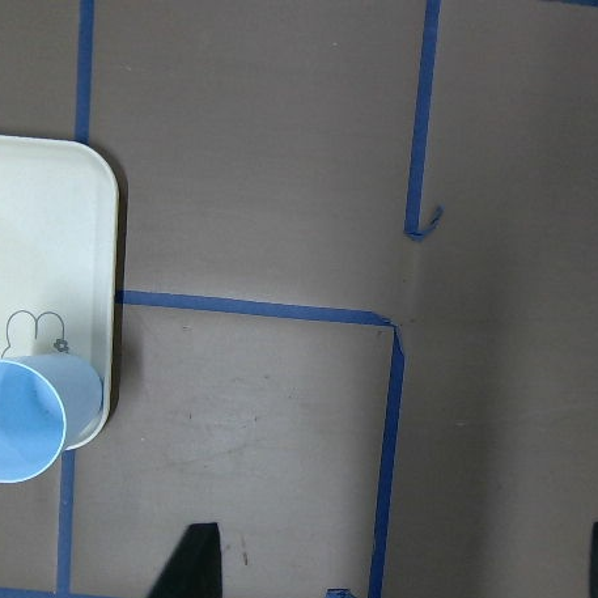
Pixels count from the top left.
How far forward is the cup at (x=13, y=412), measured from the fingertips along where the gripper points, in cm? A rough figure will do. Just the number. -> 26
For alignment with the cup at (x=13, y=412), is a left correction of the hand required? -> Yep.
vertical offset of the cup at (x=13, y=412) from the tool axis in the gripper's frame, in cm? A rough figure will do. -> down by 4
